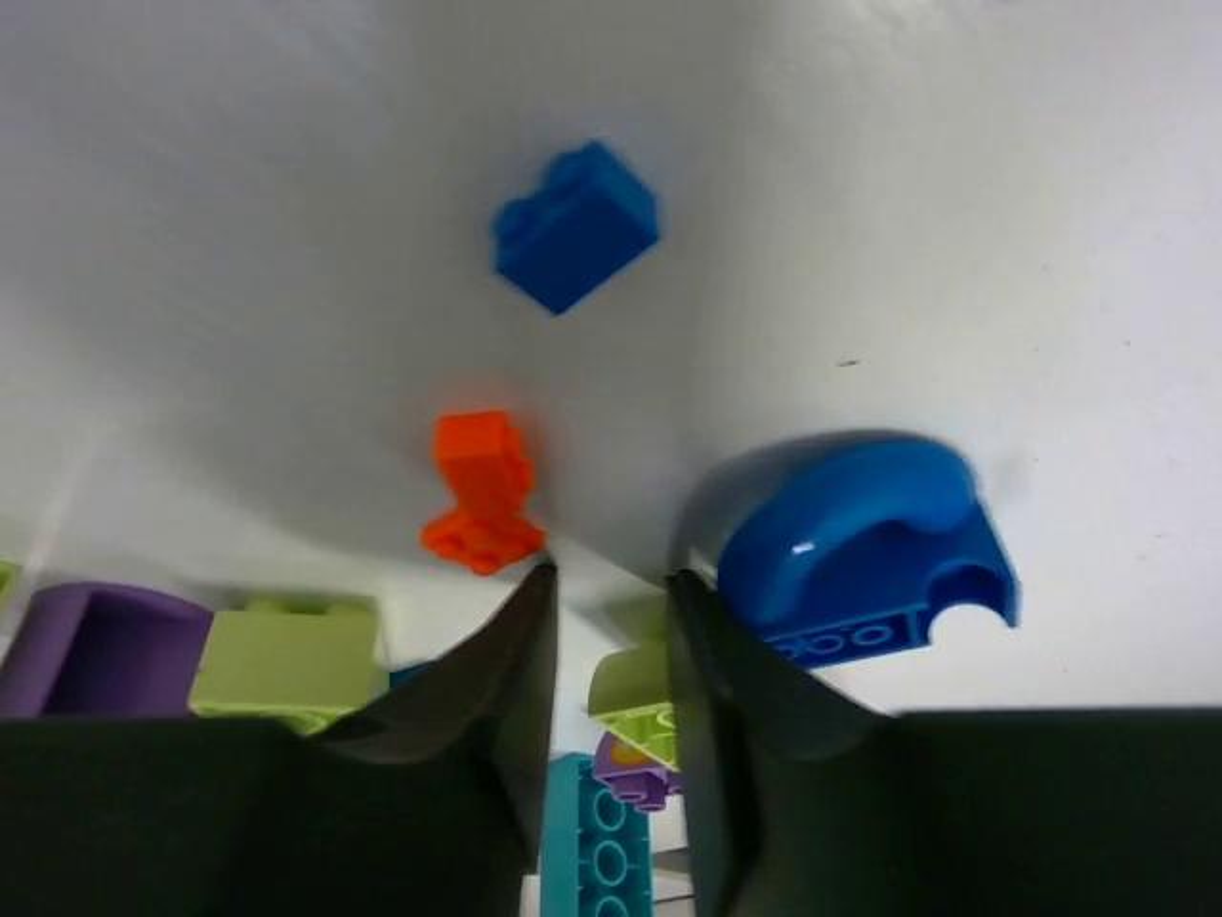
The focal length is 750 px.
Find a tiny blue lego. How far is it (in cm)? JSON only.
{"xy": [587, 224], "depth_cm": 7.6}
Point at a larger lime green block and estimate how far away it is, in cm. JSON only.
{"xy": [291, 660], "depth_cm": 14.5}
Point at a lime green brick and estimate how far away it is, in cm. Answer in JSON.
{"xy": [631, 688], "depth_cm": 15.1}
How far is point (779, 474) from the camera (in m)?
0.124
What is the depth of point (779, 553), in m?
0.118
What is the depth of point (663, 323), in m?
0.095
